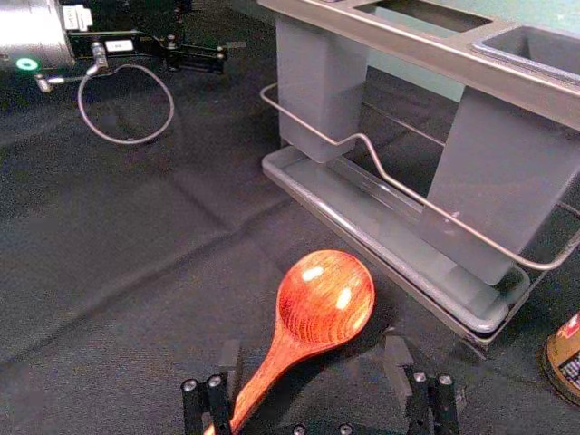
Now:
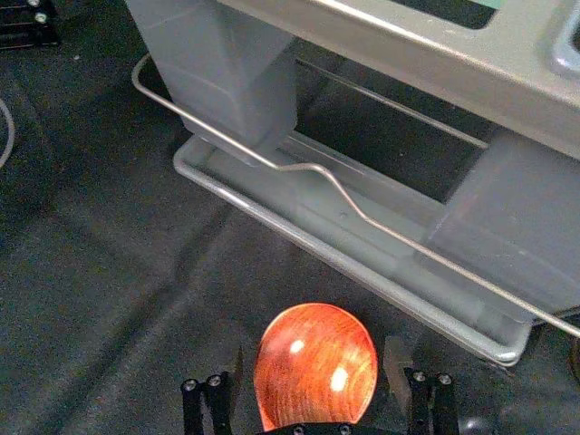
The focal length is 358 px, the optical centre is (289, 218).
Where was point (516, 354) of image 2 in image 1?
[489, 329]
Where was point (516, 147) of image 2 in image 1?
[465, 108]
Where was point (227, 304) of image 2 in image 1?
[271, 254]
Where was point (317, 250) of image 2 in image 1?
[348, 233]
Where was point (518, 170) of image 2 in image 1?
[468, 126]
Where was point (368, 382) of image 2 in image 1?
[363, 313]
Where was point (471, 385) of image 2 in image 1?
[450, 355]
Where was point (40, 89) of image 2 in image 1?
[187, 112]
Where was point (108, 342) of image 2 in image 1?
[180, 256]
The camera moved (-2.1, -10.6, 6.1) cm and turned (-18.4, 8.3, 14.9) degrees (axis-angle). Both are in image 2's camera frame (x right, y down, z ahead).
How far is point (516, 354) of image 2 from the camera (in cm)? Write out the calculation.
In image 1: (489, 329)
Lens distortion: small
Corrected for the turn = (489, 329) rotated by (18.4, -8.3, -14.9) degrees = (427, 165)
Shift in y = 165 - 354 = -189 px
Pixels from centre = 165 - 218 = -53 px
Depth = (focal length * move down - pixels from centre * move ahead) / shift = (358 * (-10.6) - (-53) * 6.1) / (-189) = (-3794.8 - (-323.3)) / (-189) = -3471.5 / (-189) = 18.4 cm
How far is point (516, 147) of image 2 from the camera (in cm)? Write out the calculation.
In image 1: (465, 108)
Lens distortion: small
Corrected for the turn = (465, 108) rotated by (18.4, -8.3, -14.9) degrees = (377, -68)
Shift in y = -68 - 147 = -215 px
Pixels from centre = -68 - 218 = -286 px
Depth = (focal length * move down - pixels from centre * move ahead) / shift = (358 * (-10.6) - (-286) * 6.1) / (-215) = (-3794.8 - (-1744.6)) / (-215) = -2050.2 / (-215) = 9.5 cm
